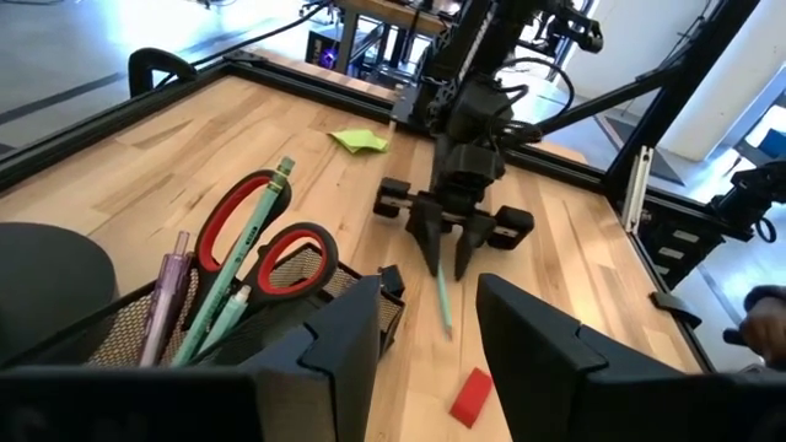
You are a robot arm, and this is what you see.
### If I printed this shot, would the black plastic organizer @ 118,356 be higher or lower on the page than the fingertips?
lower

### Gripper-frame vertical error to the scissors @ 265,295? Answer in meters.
0.052 down

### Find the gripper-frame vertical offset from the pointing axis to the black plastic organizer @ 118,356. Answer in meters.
0.093 down

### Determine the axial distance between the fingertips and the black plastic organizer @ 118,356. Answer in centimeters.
8.9

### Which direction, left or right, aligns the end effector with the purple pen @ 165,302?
left

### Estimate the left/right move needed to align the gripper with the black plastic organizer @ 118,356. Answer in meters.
0.169 to the left

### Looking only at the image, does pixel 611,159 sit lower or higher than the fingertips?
higher

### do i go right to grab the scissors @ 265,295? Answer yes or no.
no

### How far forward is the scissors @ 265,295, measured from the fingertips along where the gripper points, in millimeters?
89

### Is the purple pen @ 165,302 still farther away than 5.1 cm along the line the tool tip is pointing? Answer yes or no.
yes

